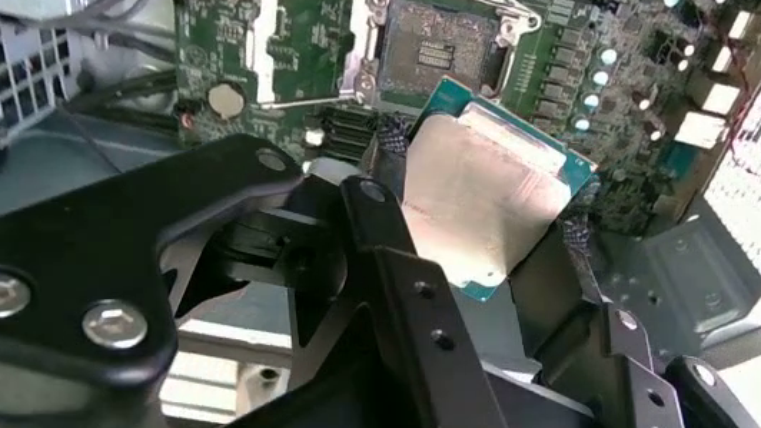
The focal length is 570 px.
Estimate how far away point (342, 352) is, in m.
0.091
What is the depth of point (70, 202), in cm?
7.3
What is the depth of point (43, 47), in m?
0.299
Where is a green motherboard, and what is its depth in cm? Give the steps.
Pixel: (326, 12)
Endpoints: (179, 66), (700, 66)
Span in the image = 700 - 179 = 521 px
Actual span ≈ 29.3 cm
Depth = focal length * actual span / span in the image = 570 * 29.3 / 521 = 32.1 cm
